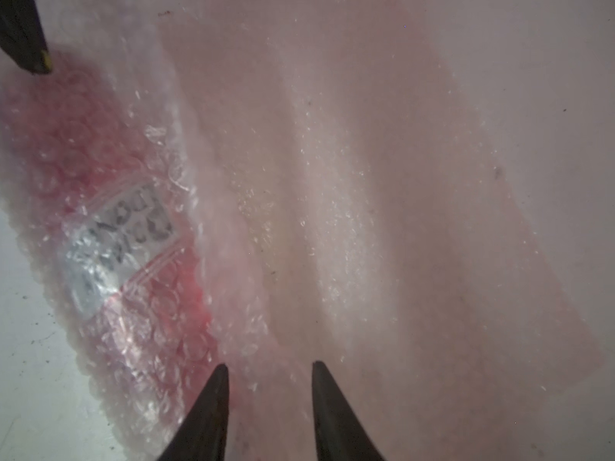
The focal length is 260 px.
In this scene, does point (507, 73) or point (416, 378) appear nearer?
point (416, 378)

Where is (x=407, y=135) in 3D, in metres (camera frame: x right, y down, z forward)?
(0.066, -0.060, 0.185)

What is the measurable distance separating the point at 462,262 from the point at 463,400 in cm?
7.8

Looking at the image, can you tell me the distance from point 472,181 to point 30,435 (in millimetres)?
292

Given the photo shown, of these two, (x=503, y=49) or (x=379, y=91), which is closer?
(x=379, y=91)

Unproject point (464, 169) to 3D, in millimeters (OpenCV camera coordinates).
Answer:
(105, -39, 191)

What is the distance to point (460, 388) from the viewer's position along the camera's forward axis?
0.560ft

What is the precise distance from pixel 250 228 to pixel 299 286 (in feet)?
0.142

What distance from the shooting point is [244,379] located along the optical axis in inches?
5.39

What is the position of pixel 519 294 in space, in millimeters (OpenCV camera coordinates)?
(136, 39, 188)

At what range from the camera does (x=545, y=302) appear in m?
0.191

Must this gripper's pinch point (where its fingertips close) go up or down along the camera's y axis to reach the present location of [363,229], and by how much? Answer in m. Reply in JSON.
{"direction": "up", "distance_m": 0.051}

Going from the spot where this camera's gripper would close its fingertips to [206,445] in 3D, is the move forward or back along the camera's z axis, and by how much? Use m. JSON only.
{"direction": "back", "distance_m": 0.036}

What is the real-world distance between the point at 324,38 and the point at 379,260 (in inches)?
5.69

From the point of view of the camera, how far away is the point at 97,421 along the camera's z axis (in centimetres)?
12.2

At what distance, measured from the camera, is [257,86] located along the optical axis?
0.537 ft

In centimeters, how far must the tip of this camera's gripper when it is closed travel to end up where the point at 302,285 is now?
6.5

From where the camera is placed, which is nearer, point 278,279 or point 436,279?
point 278,279

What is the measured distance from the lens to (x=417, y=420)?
162 mm

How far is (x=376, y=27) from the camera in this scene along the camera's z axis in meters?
0.191

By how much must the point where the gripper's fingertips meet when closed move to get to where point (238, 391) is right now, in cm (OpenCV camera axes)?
(-2.6, 3.0, 4.0)

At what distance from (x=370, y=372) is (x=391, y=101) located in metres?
0.164

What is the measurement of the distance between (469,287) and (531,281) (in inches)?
1.79

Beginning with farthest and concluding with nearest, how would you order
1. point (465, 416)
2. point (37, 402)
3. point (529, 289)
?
point (529, 289), point (465, 416), point (37, 402)

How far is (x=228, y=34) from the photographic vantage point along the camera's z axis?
0.164m

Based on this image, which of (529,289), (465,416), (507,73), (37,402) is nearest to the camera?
(37,402)

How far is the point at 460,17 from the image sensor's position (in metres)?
0.209
